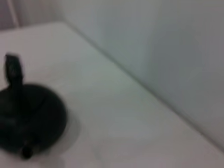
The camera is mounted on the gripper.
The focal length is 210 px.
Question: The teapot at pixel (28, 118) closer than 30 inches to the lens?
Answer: yes

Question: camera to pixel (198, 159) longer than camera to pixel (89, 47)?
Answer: no

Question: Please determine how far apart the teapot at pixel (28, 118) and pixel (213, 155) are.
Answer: 11.6 inches

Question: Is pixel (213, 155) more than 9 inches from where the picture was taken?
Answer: yes

